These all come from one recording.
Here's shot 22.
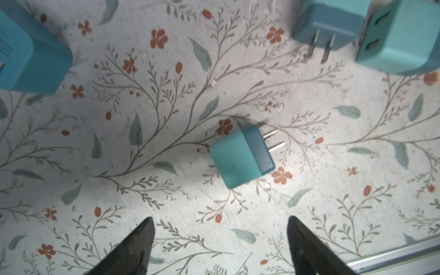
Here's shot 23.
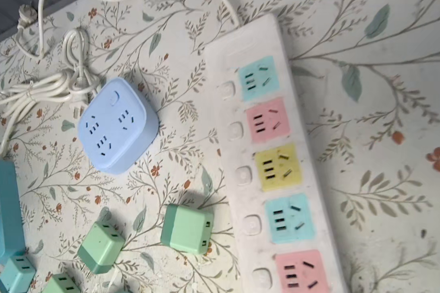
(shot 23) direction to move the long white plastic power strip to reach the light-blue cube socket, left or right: left
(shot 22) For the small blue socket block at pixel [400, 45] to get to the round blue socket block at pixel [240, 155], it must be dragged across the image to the left.
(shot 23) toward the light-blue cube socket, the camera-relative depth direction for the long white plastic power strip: farther
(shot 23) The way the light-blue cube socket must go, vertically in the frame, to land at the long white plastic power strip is down.
